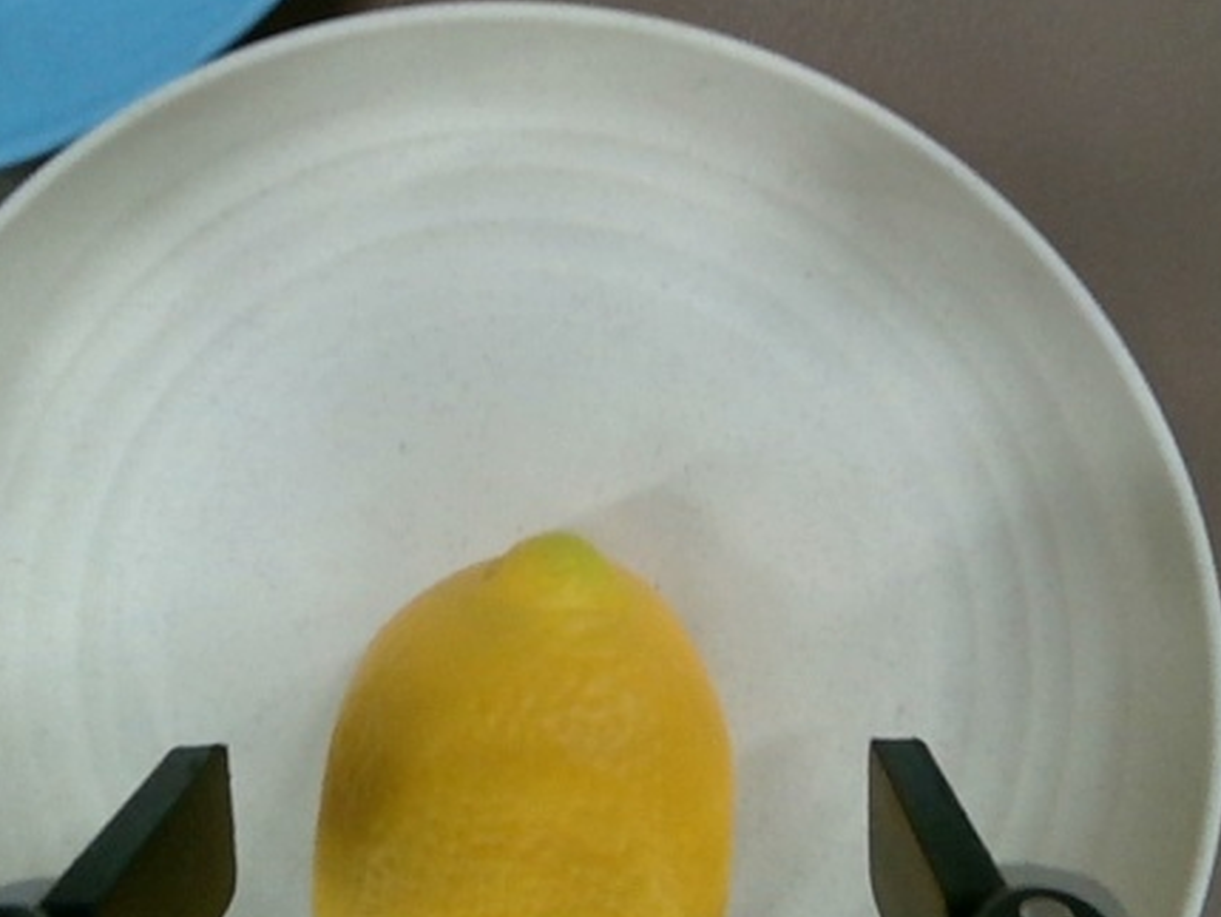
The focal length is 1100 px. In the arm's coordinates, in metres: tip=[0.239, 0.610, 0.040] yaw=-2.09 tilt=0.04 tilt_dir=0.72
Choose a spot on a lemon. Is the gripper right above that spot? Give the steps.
Lemon: at (532, 782)
Where the gripper would land: (551, 762)
Error right in the picture ≈ 0.000 m
Error up in the picture ≈ 0.007 m
Picture right, in the arm's axes = (cos(yaw), sin(yaw)) = (cos(-2.09), sin(-2.09)) = (-0.496, -0.868)
Picture up, in the arm's axes = (-sin(yaw), cos(yaw)) = (0.868, -0.496)
Move = error right · picture right + error up · picture up = 0.000 · (-0.496, -0.868) + 0.007 · (0.868, -0.496) = (0.006, -0.003) m
New position = tip + move = (0.239, 0.610) + (0.006, -0.003) = (0.245, 0.607) m
Length of the move = √(0.006² + (-0.003)²) = 0.007 m
Lined up (within 0.02 m)? 0.007 < 0.02, so yes
